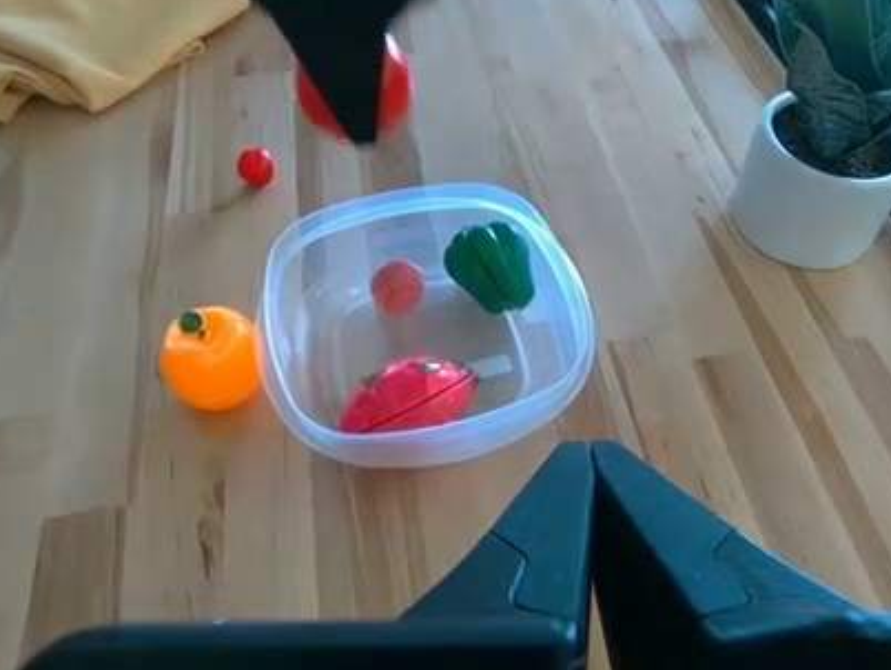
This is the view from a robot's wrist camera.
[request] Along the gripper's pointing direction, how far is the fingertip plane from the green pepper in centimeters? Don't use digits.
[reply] Thirty-one centimetres.
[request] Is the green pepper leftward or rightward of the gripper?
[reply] Left.
